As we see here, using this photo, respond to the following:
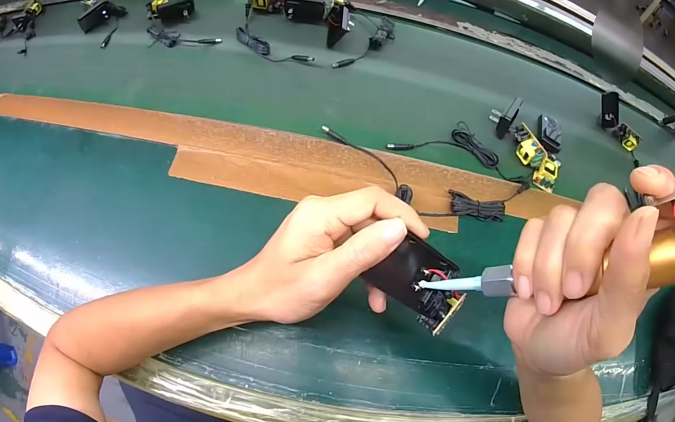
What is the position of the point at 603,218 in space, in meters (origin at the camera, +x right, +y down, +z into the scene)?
(0.113, 0.005, 0.115)

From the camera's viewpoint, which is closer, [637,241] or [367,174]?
[637,241]

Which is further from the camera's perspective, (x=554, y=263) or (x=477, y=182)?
(x=477, y=182)

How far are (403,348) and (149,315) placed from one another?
0.818 feet

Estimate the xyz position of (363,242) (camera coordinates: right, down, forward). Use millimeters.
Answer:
(15, 18, 200)

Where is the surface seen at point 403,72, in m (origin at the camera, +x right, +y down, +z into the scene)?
(0.100, -0.208, 0.489)

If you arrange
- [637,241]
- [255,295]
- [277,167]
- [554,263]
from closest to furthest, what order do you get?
1. [637,241]
2. [554,263]
3. [255,295]
4. [277,167]

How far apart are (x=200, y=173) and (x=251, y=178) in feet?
0.213

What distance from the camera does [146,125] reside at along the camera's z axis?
41.1cm

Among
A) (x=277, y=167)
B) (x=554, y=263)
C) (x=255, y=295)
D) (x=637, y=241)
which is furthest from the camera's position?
(x=277, y=167)

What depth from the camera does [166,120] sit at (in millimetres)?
417

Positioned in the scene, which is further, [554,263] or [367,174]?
[367,174]

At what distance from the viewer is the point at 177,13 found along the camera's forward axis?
497mm

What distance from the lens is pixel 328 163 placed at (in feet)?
1.348

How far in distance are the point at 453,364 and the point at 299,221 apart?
254mm

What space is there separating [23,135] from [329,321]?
566 mm

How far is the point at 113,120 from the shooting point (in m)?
0.412

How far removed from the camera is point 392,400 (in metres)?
0.316

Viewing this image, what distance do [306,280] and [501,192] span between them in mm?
319

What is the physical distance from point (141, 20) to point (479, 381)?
76.8 centimetres

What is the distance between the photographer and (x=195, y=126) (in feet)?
1.368

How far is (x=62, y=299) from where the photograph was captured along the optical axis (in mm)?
311

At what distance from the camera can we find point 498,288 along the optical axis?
181mm
